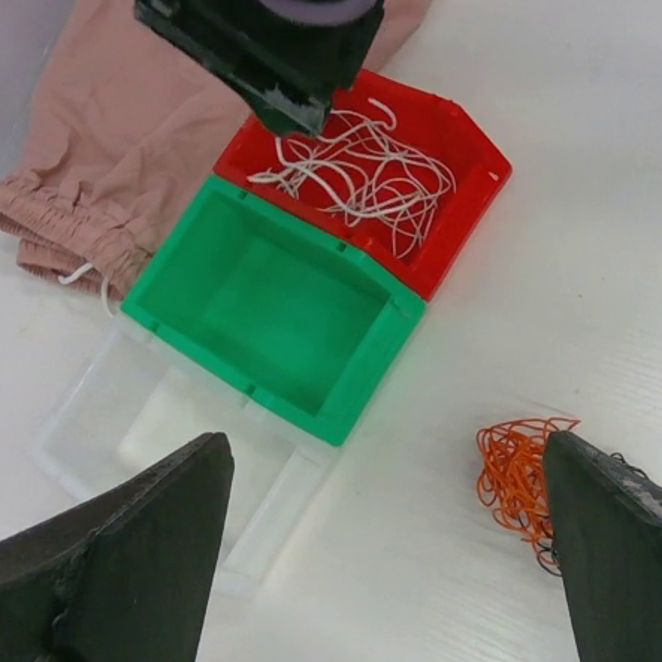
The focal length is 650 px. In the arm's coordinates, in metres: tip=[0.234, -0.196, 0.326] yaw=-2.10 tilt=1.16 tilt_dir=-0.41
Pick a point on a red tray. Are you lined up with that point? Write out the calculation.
Red tray: pixel (438, 130)
Going straight down, the gripper lands at: (506, 502)
Gap right in the picture ≈ -0.034 m
Gap up in the picture ≈ 0.265 m
Picture right, in the arm's axes = (cos(yaw), sin(yaw)) = (cos(-2.10), sin(-2.10)) = (-0.505, -0.863)
Picture up, in the arm's axes = (-sin(yaw), cos(yaw)) = (0.863, -0.505)
Move = gap right × picture right + gap up × picture up = -0.034 × (-0.505, -0.863) + 0.265 × (0.863, -0.505) = (0.246, -0.104) m
New position = tip + move = (0.234, -0.196) + (0.246, -0.104) = (0.480, -0.300) m
Length of the move = √(0.246² + (-0.104)²) = 0.267 m
Lined up (within 0.02 m)? 0.267 ≥ 0.02, so no
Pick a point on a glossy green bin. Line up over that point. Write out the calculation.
Glossy green bin: pixel (263, 298)
Going straight down, the gripper lands at: (506, 502)
Gap right in the picture ≈ -0.188 m
Gap up in the picture ≈ 0.166 m
Picture right, in the arm's axes = (cos(yaw), sin(yaw)) = (cos(-2.10), sin(-2.10)) = (-0.505, -0.863)
Picture up, in the arm's axes = (-sin(yaw), cos(yaw)) = (0.863, -0.505)
Move = gap right × picture right + gap up × picture up = -0.188 × (-0.505, -0.863) + 0.166 × (0.863, -0.505) = (0.238, 0.078) m
New position = tip + move = (0.234, -0.196) + (0.238, 0.078) = (0.472, -0.118) m
Length of the move = √(0.238² + 0.078²) = 0.250 m
Already lined up (within 0.02 m)? 0.250 ≥ 0.02, so no
